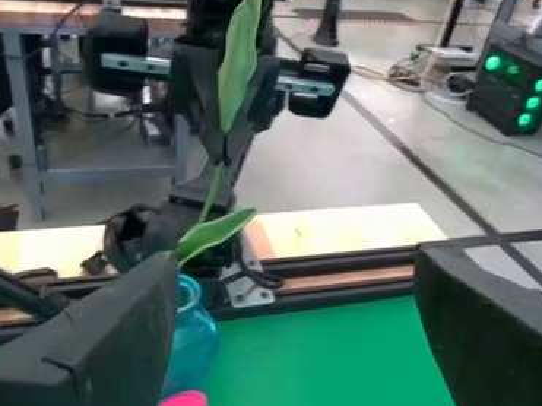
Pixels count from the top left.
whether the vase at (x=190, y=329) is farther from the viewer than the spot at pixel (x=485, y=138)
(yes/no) no
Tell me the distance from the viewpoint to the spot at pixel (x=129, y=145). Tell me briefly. In this image, the depth of the spot at pixel (x=129, y=145) is roughly 2.07 m.
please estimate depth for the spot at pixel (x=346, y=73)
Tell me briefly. The spot at pixel (x=346, y=73) is at a depth of 0.36 m.
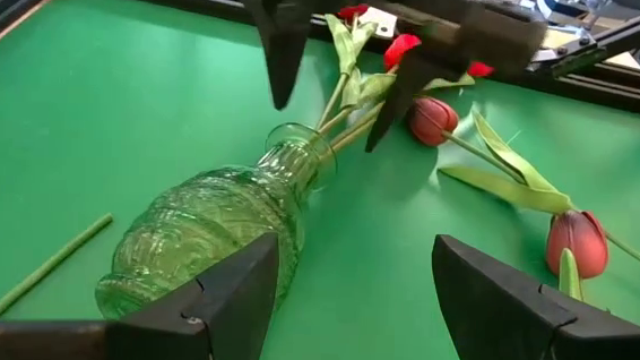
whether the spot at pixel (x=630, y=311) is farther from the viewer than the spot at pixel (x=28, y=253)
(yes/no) yes
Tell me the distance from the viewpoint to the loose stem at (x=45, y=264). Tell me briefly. In this image, the depth of the loose stem at (x=45, y=264) is roughly 0.18 m.
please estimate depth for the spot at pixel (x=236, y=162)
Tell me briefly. The spot at pixel (x=236, y=162) is at a depth of 0.25 m.
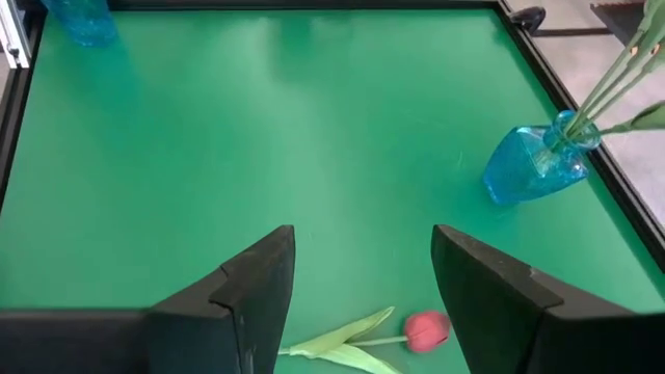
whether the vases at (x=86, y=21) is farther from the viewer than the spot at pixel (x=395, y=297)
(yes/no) yes
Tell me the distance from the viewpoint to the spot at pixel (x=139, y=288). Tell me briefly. In this image, the depth of the spot at pixel (x=139, y=288) is roughly 0.32 m.
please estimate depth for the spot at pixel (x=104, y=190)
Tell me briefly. The spot at pixel (x=104, y=190) is at a depth of 0.36 m.
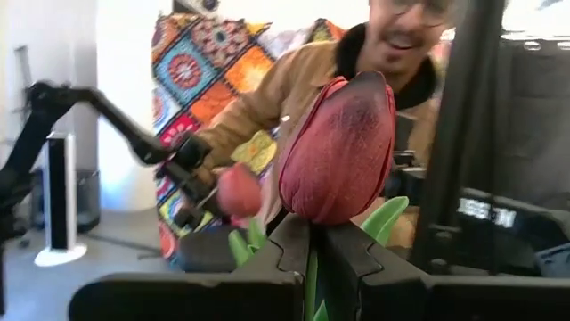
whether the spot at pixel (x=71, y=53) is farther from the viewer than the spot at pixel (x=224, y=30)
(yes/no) yes
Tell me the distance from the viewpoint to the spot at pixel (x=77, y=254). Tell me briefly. In this image, the depth of the spot at pixel (x=77, y=254) is roughly 2.18 m.
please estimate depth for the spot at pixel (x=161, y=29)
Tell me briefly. The spot at pixel (x=161, y=29) is at a depth of 1.74 m.
